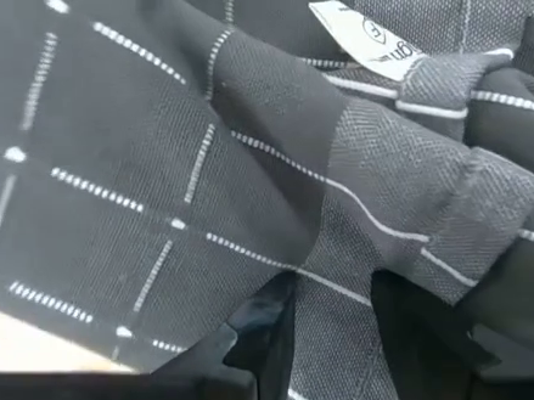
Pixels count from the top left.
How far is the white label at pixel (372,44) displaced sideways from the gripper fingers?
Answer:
0.3 in to the right
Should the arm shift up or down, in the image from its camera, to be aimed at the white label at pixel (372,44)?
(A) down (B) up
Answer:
B
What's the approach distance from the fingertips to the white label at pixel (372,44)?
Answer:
0.6 in
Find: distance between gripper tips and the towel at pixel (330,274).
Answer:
0.2 in
